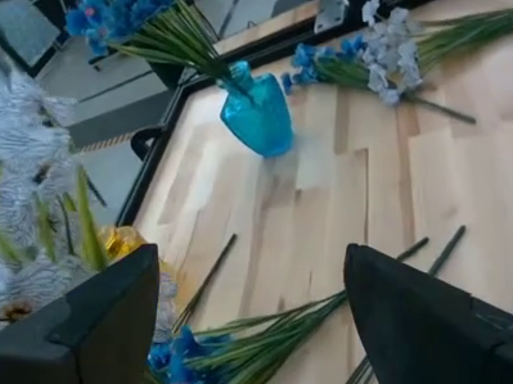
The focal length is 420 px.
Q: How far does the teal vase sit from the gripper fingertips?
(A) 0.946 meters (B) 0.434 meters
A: B
